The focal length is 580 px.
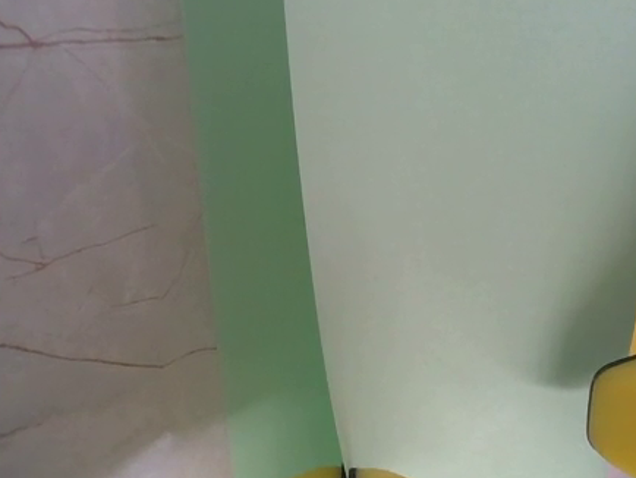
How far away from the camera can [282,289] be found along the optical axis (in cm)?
10.7

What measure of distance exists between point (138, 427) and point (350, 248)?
0.051 meters

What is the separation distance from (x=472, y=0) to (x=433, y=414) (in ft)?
0.306

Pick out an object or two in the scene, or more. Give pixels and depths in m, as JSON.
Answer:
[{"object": "paper", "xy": [485, 191], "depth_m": 0.131}]

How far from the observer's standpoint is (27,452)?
0.280ft

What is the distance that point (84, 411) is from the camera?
0.090m

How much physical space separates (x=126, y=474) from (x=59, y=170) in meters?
0.051

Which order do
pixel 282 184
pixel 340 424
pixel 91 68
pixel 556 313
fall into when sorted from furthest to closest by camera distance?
pixel 556 313, pixel 340 424, pixel 282 184, pixel 91 68

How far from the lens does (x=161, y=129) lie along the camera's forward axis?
0.291 feet

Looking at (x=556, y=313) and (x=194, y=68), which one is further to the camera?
(x=556, y=313)

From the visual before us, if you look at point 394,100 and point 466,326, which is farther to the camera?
point 466,326

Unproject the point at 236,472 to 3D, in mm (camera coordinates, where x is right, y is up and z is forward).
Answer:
(-16, -46, 110)

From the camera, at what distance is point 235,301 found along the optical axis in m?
0.102

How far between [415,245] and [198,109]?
2.16 inches

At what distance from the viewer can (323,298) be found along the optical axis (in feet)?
0.373

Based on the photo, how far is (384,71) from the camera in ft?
0.364

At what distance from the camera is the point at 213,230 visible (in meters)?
0.097

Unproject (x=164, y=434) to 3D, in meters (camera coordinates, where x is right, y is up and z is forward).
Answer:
(-0.027, -0.034, 0.099)
